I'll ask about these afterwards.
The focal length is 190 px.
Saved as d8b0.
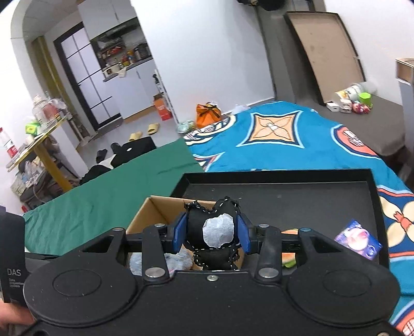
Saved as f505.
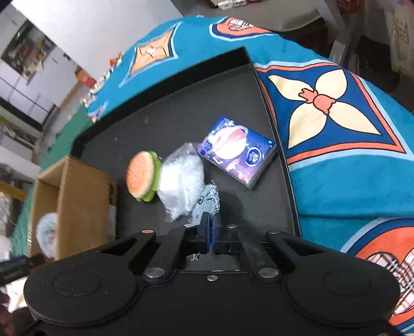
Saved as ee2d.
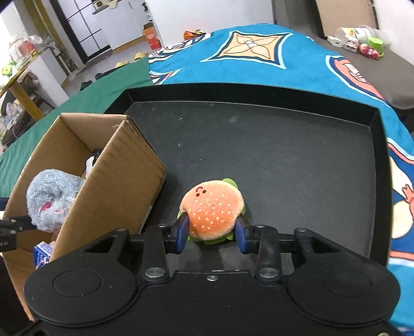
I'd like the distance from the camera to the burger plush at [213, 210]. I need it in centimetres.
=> about 12.9cm
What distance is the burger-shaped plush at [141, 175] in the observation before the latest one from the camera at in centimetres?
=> about 21.9cm
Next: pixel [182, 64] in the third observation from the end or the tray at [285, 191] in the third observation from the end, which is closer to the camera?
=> the tray at [285, 191] in the third observation from the end
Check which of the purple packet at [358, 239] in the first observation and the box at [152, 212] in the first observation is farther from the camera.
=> the box
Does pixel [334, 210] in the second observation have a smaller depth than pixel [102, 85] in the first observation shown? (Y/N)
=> Y
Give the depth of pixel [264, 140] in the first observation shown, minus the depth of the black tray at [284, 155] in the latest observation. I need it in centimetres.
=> 31.4cm
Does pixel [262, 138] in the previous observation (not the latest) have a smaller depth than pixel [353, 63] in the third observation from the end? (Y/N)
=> Y
